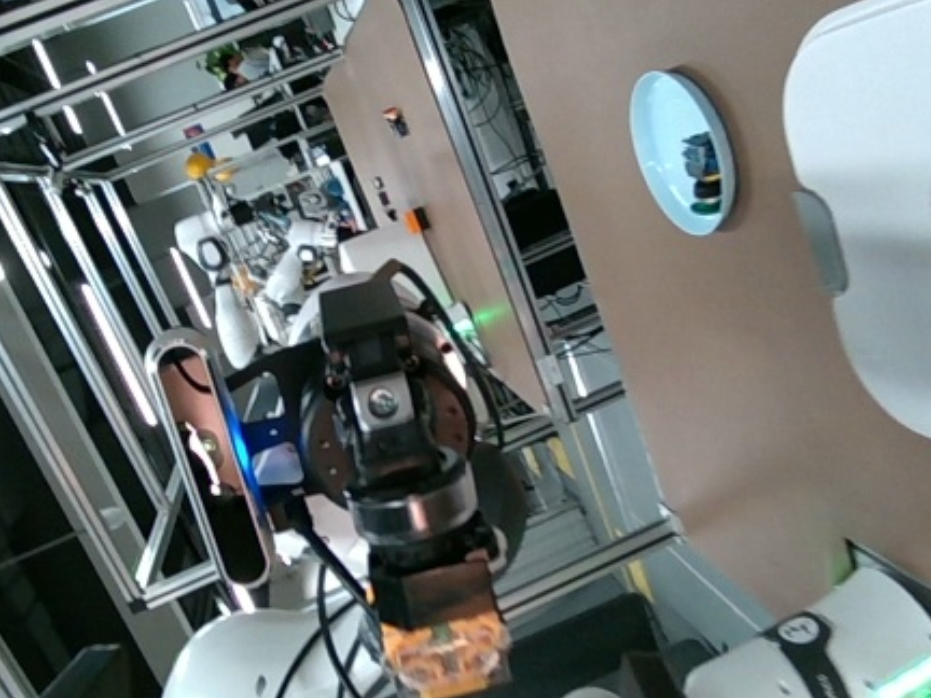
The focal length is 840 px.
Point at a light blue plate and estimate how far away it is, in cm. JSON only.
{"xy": [673, 110], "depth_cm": 88.8}
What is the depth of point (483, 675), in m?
0.231
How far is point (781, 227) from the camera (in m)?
0.803
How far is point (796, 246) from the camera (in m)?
0.793
